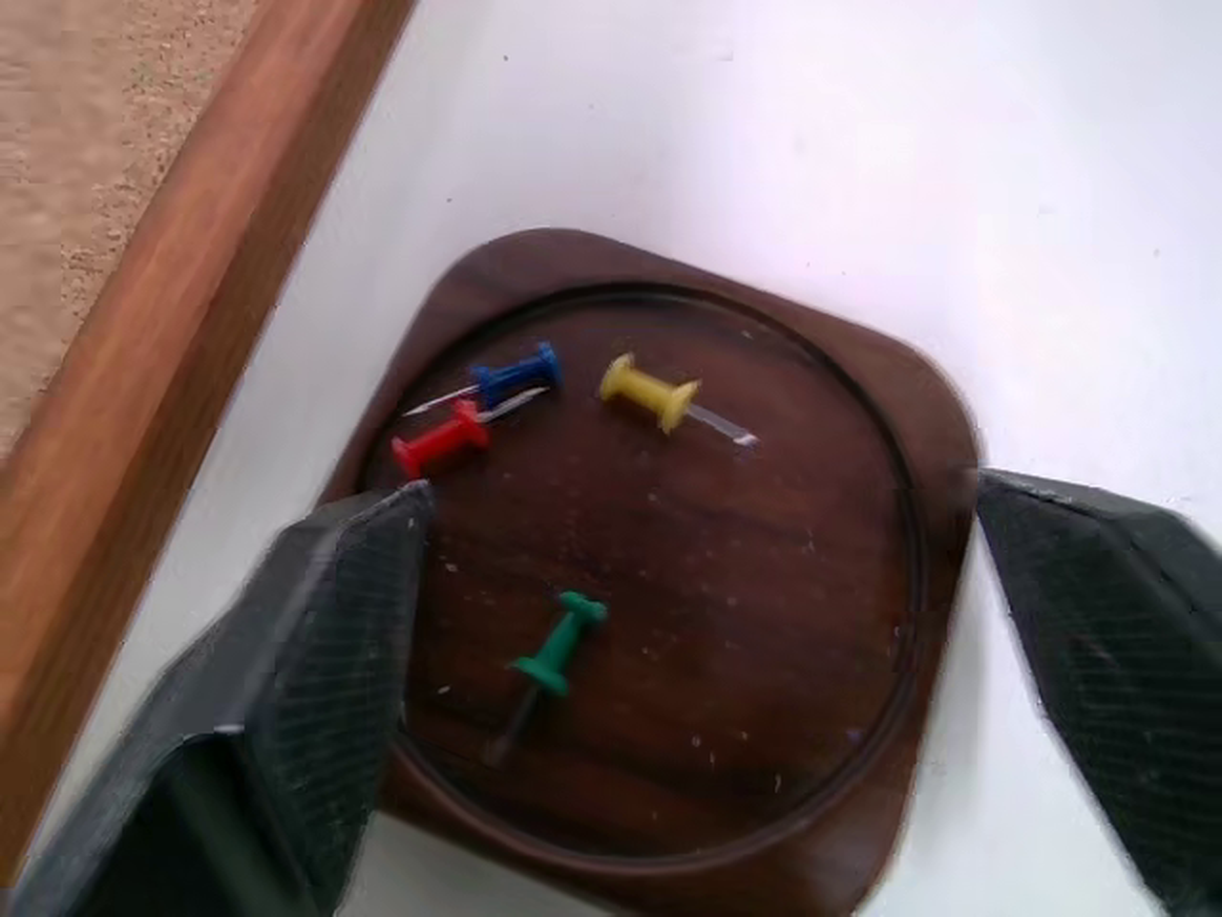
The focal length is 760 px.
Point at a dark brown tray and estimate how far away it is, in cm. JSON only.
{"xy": [722, 763], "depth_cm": 10.4}
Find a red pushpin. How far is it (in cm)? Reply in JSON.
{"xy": [464, 430], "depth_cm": 11.6}
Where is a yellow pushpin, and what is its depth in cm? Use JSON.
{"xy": [669, 400], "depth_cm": 11.9}
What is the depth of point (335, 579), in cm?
7.0
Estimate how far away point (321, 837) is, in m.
0.065
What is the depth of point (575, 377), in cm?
12.2
